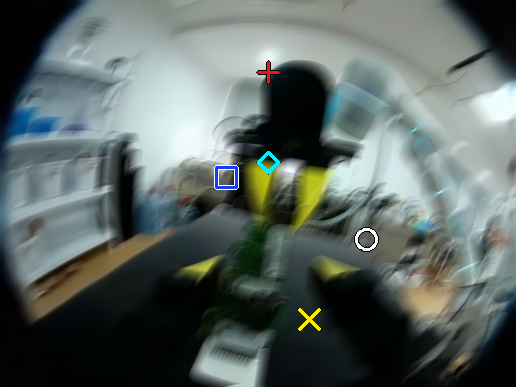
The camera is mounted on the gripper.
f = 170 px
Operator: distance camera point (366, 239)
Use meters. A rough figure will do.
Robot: ~2.0 meters
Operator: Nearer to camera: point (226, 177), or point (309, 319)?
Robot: point (309, 319)
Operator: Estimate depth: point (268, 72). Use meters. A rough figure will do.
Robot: ~2.3 meters
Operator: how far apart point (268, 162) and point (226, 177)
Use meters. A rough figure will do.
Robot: ~3.1 meters
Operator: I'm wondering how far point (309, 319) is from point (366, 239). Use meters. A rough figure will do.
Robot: ~2.2 meters
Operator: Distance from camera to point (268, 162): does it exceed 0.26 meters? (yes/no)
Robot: no
